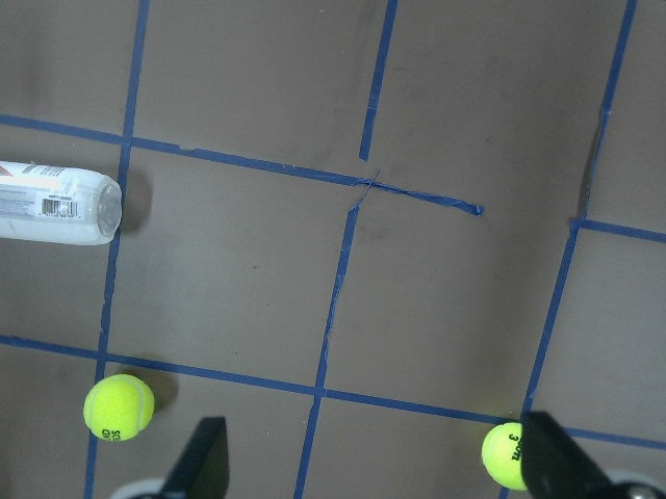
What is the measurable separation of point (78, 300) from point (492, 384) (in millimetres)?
472

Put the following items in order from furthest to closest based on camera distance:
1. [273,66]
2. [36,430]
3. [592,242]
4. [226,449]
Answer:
[36,430] > [592,242] > [273,66] > [226,449]

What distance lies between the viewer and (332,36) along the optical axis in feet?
1.591

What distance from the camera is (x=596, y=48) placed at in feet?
1.601

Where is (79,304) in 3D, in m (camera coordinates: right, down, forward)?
(-0.280, 0.058, 0.530)

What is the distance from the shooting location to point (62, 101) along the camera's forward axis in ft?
1.621

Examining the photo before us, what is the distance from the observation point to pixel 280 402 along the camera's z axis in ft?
1.809

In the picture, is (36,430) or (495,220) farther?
(36,430)

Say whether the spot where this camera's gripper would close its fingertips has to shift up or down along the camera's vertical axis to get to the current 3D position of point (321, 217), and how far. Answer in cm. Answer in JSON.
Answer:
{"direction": "up", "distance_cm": 9.3}

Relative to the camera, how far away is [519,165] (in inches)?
19.98

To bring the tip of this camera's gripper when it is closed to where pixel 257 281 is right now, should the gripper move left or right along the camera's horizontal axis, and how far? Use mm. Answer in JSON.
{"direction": "left", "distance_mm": 96}

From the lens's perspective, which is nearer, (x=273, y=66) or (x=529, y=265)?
(x=273, y=66)

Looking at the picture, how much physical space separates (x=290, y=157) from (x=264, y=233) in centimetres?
8.5

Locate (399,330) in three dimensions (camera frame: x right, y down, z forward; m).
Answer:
(0.072, 0.088, 0.537)

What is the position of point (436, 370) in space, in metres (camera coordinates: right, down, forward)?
(0.115, 0.135, 0.546)

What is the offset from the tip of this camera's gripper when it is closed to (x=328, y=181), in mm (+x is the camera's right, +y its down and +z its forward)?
(-19, -131, 349)

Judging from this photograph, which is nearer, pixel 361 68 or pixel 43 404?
pixel 361 68

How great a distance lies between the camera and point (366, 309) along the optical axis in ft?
1.749

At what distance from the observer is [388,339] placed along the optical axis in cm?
53.9

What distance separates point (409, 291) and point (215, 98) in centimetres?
28.8

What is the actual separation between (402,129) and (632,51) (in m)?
0.245

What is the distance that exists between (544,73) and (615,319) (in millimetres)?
280

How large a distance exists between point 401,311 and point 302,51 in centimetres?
29.2

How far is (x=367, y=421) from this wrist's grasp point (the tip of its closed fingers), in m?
0.420

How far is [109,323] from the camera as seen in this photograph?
53.4 cm

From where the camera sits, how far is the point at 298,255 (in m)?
0.522

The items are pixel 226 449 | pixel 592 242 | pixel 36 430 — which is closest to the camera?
pixel 226 449
